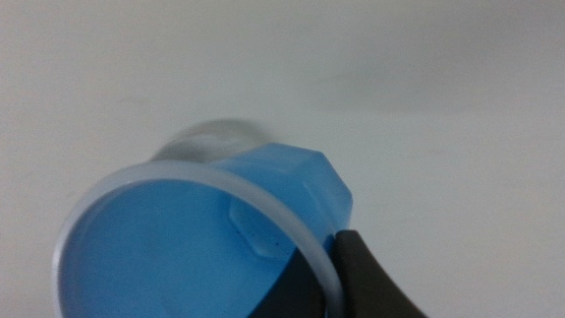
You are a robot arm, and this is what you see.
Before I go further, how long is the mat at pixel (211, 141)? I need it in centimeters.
6.4

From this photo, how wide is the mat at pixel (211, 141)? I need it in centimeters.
2.2

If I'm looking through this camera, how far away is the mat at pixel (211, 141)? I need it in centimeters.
23.8

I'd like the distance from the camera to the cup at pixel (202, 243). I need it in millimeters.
179

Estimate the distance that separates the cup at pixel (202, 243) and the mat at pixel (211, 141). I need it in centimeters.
7.4

